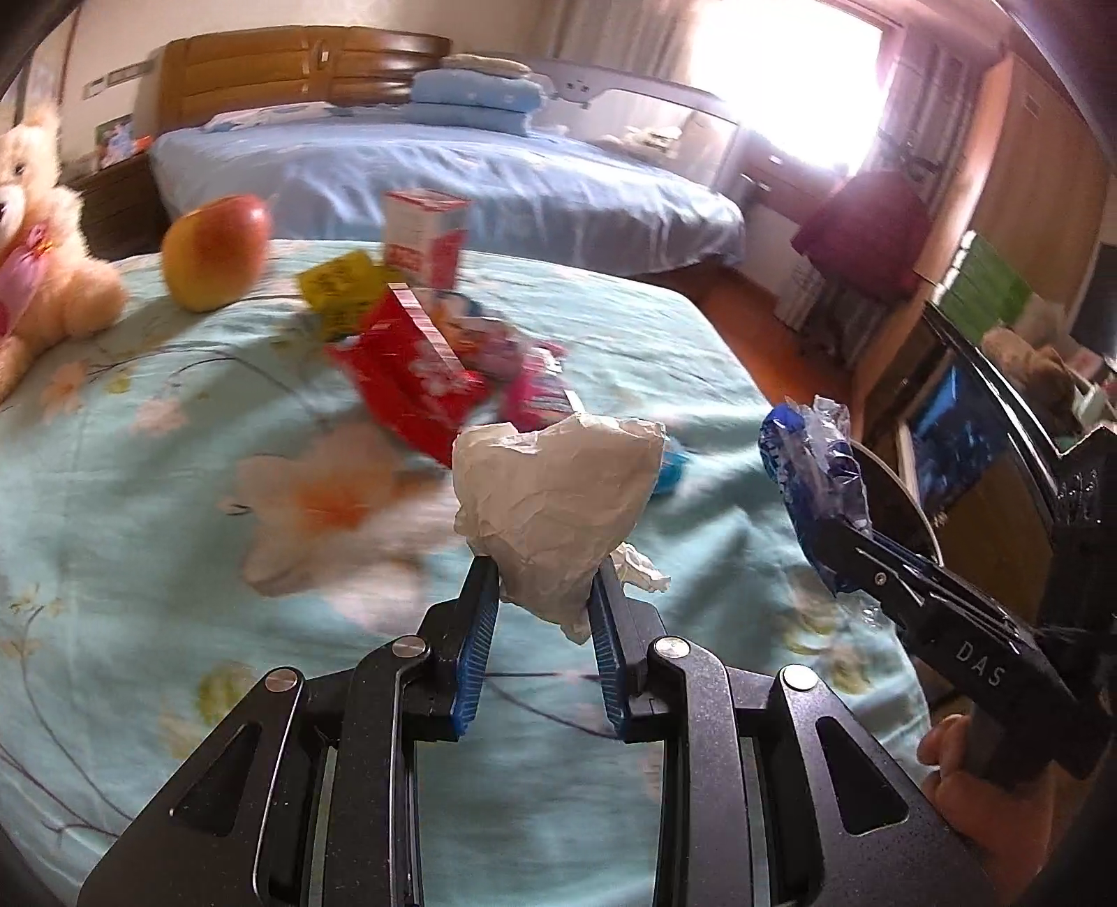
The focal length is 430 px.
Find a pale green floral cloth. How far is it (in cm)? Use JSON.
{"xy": [210, 433], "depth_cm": 16.8}
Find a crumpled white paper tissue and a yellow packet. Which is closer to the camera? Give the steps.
Crumpled white paper tissue: pixel (559, 496), depth ≈ 10.2 cm
Yellow packet: pixel (336, 287), depth ≈ 21.4 cm
Compare the depths: 10.2 < 21.4
Closer: crumpled white paper tissue
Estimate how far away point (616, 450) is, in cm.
10.1
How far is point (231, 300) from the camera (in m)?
0.237
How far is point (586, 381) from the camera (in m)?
0.265
